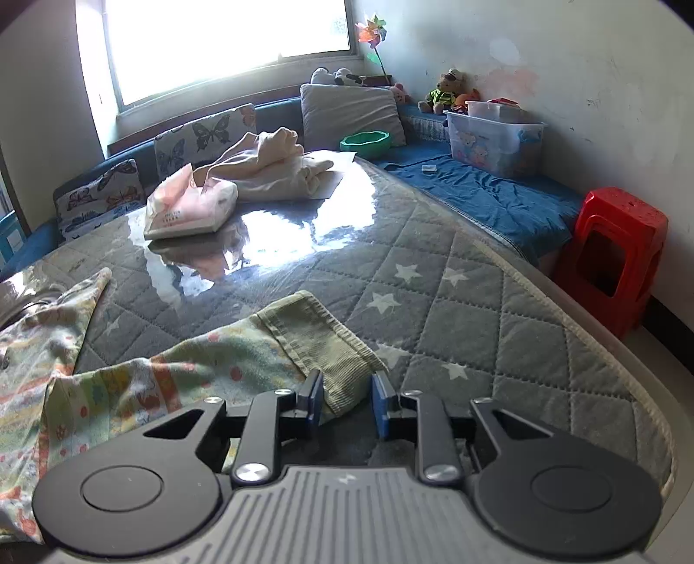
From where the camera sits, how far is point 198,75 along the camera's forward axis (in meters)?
1.941

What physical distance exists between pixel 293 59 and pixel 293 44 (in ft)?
0.534

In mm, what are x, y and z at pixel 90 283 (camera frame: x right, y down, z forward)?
(-313, -21, 304)

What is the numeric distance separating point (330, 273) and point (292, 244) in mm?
69

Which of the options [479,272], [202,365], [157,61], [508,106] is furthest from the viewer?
[157,61]

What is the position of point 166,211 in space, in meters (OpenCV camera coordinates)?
(-0.225, -0.111, 0.347)

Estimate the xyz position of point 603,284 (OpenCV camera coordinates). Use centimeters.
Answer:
(89.6, -5.6, 86.3)

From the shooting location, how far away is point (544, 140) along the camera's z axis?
3.685 feet

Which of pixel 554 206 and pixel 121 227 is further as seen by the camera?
pixel 554 206

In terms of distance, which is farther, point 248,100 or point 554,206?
point 248,100

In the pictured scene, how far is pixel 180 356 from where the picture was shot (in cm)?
19.5

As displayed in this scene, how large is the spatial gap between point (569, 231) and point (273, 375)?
1.072m

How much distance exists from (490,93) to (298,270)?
1.656 metres

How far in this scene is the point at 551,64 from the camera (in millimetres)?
883

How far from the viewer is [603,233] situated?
764mm

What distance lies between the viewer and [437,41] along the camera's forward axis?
1.408 metres

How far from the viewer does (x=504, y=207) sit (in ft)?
3.171

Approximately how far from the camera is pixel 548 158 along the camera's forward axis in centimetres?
115.2

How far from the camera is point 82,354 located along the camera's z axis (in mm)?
219

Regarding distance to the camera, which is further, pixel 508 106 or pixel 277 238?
pixel 508 106

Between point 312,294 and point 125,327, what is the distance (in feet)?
0.582

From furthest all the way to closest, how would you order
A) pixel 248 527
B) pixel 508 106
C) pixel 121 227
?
pixel 508 106, pixel 121 227, pixel 248 527

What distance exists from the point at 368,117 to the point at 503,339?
1838 millimetres
